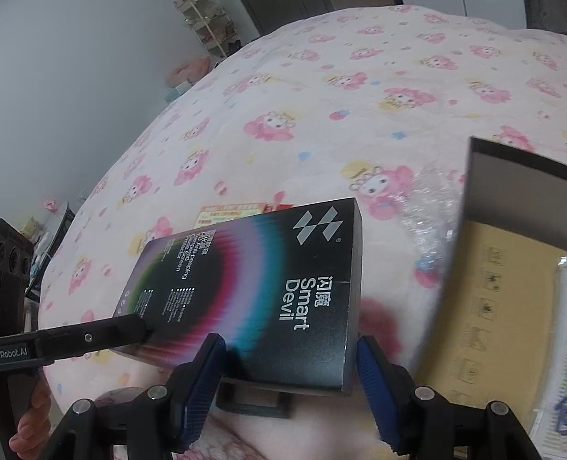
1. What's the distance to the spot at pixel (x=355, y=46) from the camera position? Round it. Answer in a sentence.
I'd estimate 59 cm.
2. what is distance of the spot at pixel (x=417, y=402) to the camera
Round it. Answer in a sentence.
It's roughly 6 cm from the lens.
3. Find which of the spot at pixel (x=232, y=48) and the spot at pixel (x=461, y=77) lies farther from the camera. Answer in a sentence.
I think the spot at pixel (x=232, y=48).
